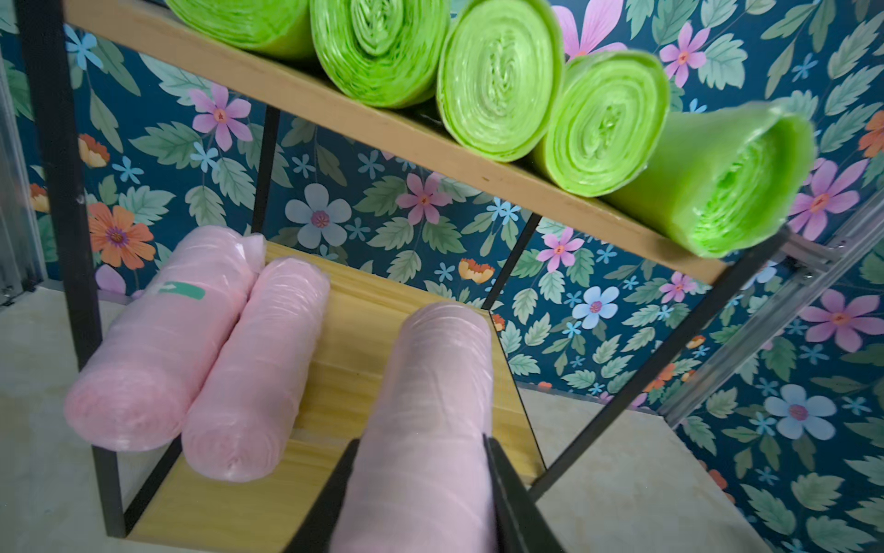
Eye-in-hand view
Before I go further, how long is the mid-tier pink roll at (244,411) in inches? 5.3in
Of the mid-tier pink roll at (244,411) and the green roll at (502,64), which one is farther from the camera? The mid-tier pink roll
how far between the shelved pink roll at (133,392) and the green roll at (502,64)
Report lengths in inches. 7.6in
